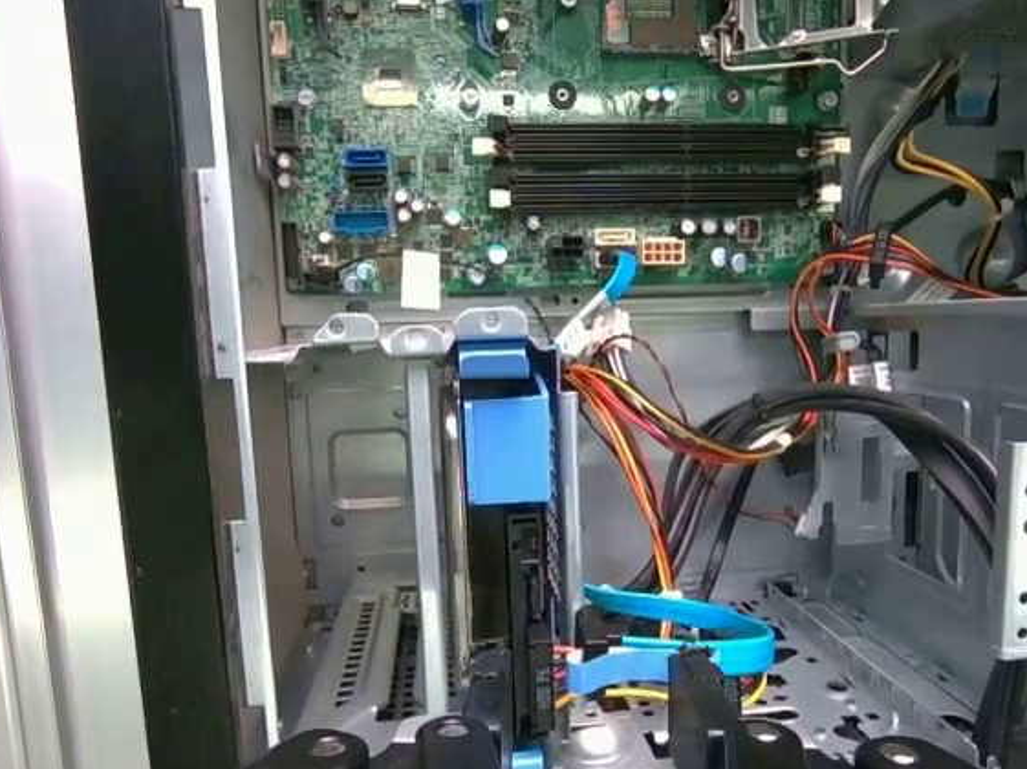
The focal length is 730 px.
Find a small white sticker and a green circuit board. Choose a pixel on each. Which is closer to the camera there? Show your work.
Small white sticker: at (420, 266), depth ~ 26.9 cm
Green circuit board: at (379, 64), depth ~ 30.2 cm
Depths: 26.9 < 30.2
Closer to the camera: small white sticker
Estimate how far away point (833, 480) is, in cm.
30.3
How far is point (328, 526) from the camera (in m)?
0.336
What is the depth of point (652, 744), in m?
0.219
